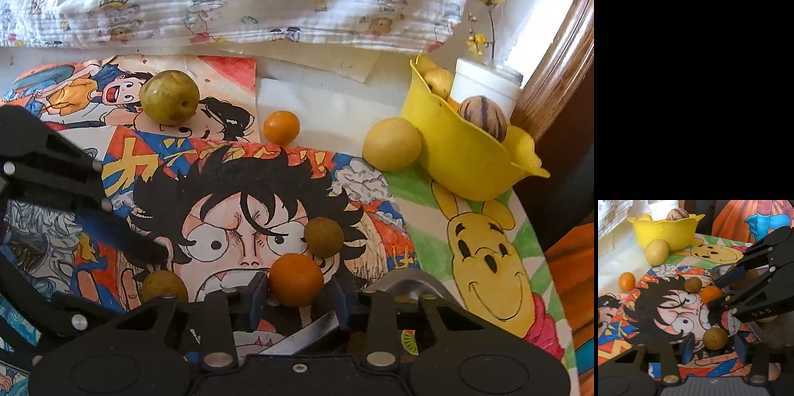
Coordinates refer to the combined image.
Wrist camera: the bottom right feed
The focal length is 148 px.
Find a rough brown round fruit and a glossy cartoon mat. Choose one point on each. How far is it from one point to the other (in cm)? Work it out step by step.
Rough brown round fruit: at (715, 338), depth ≈ 15.9 cm
Glossy cartoon mat: at (649, 289), depth ≈ 23.9 cm
Difference across the image ≈ 12.9 cm
Depth difference = 23.9 − 15.9 = 8.0 cm
Total distance = √(difference across the image² + depth difference²) = √(12.9² + 8.0²) = 15.2 cm
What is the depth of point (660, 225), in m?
0.287
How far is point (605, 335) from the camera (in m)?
0.148
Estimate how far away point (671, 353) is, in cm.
8.3
